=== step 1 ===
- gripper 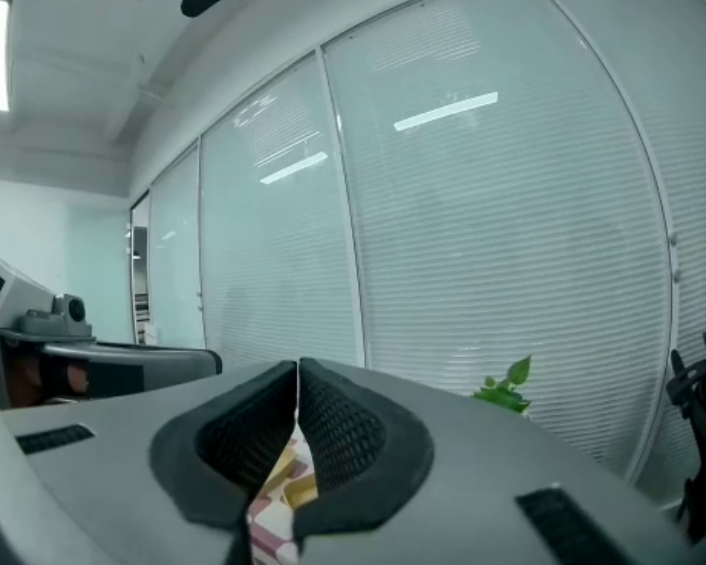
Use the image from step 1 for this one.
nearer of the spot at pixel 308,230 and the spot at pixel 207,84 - the spot at pixel 308,230
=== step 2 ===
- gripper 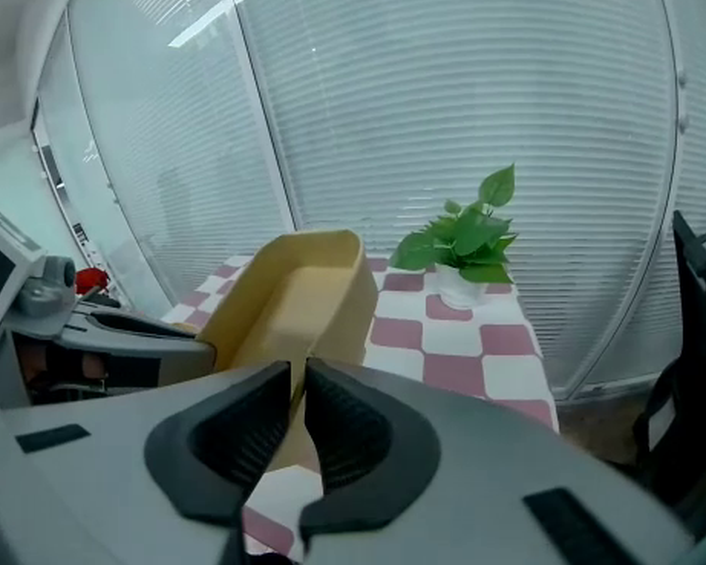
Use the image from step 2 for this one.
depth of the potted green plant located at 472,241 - 28.1 centimeters
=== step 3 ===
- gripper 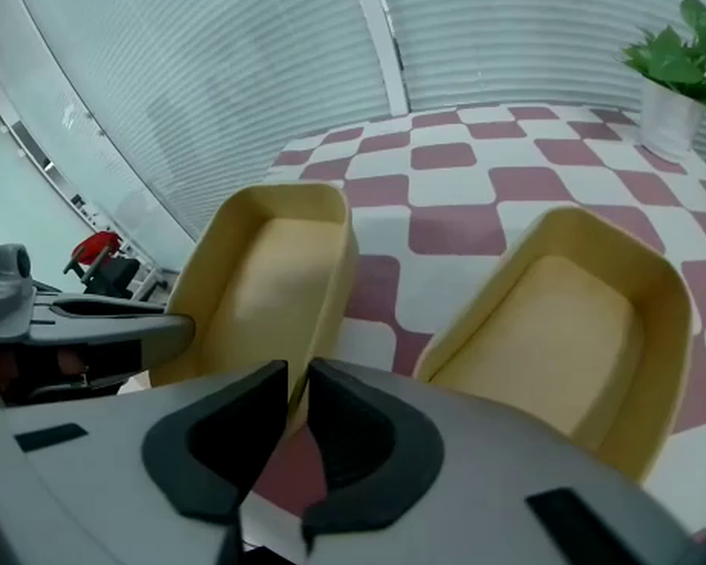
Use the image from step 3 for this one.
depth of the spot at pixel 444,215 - 21.7 centimeters
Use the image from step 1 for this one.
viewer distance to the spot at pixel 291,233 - 96.7 centimeters
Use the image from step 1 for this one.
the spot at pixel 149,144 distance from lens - 163.7 centimeters
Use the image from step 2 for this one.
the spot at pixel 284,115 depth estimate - 47.3 centimeters
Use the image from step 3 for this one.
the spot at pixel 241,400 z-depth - 7.0 centimeters
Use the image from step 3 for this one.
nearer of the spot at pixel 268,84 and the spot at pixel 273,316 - the spot at pixel 273,316
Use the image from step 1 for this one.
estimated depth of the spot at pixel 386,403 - 7.2 centimeters
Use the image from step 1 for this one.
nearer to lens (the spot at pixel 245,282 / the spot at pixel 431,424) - the spot at pixel 431,424
